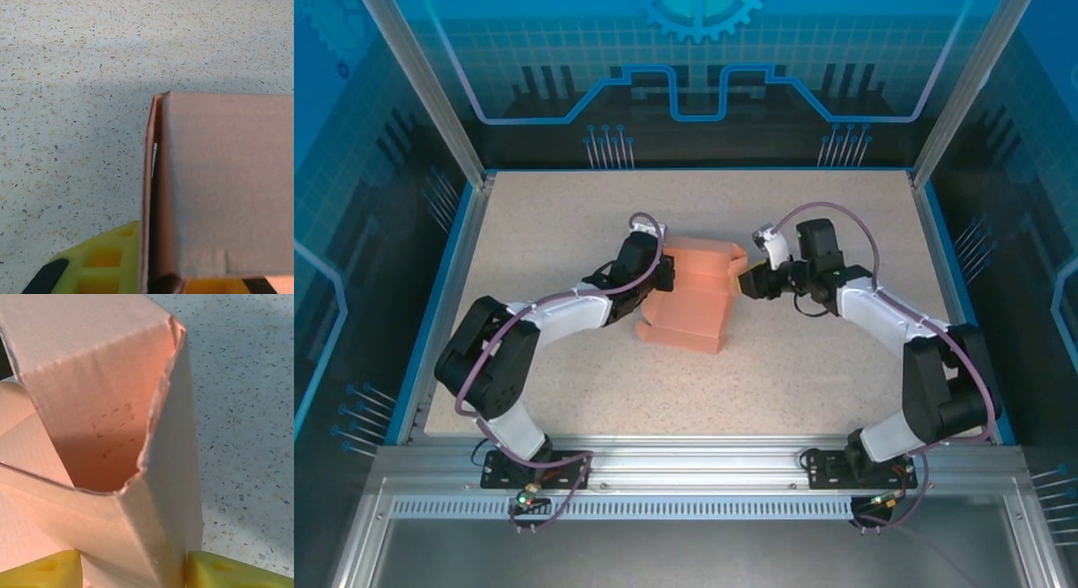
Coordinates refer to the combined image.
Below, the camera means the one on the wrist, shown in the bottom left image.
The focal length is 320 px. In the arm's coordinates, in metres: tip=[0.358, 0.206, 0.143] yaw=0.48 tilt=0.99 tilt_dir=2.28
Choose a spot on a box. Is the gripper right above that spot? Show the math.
Box: at (103, 382)
Spot straight below the gripper: (133, 566)
Offset right in the picture ≈ 0.007 m (measured in the arm's xy plane; from this camera angle, the point appears left of the landing spot)
Offset up in the picture ≈ 0.036 m
Picture right, in the arm's axes = (cos(yaw), sin(yaw)) = (cos(0.48), sin(0.48)) = (0.887, 0.462)
Picture up, in the arm's axes = (-sin(yaw), cos(yaw)) = (-0.462, 0.887)
Move = offset right × picture right + offset up × picture up = 0.007 × (0.887, 0.462) + 0.036 × (-0.462, 0.887) = (-0.010, 0.035) m
Goal = tip + move = (0.358, 0.206) + (-0.010, 0.035) = (0.348, 0.241) m
Length of the move = √((-0.010)² + 0.035²) = 0.036 m
Lined up (within 0.02 m)? 0.036 ≥ 0.02, so no
